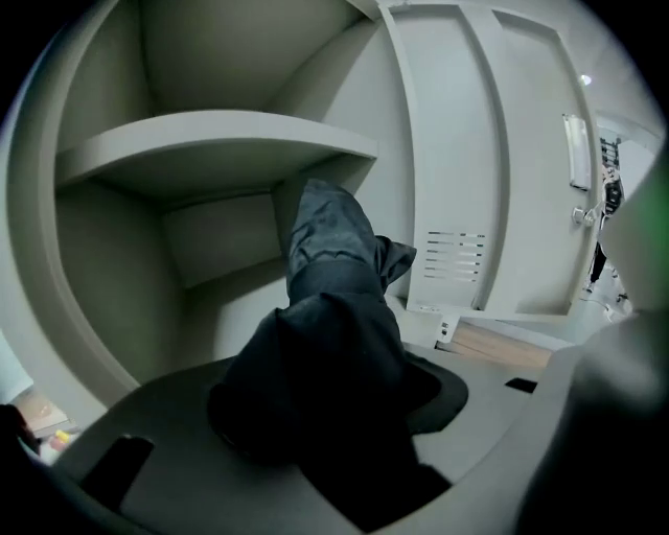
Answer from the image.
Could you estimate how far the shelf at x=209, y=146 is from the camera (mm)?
74 mm
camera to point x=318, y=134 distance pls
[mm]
110 mm
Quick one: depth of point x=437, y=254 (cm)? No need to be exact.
16 cm
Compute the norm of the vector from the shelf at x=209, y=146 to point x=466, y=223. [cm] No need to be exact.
23 cm
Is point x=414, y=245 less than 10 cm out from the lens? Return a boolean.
false
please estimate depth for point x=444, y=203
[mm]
140 mm
